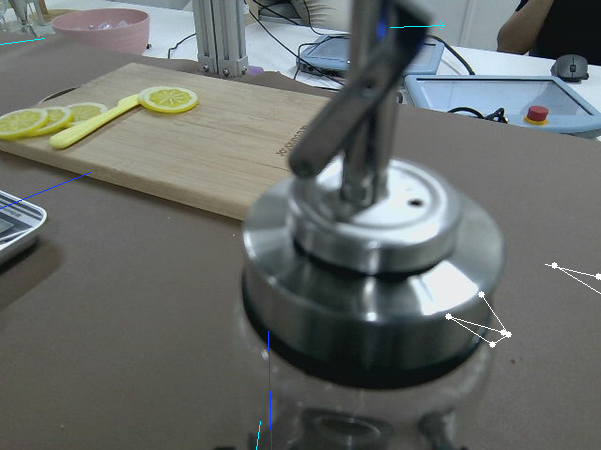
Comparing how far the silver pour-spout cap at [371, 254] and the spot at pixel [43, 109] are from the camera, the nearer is the silver pour-spout cap at [371, 254].
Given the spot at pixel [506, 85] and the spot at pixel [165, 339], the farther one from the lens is the spot at pixel [506, 85].
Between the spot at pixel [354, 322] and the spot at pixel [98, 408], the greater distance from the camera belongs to the spot at pixel [98, 408].
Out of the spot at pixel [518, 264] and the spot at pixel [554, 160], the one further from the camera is the spot at pixel [554, 160].
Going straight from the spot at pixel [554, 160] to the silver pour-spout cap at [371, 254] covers 0.388 meters.
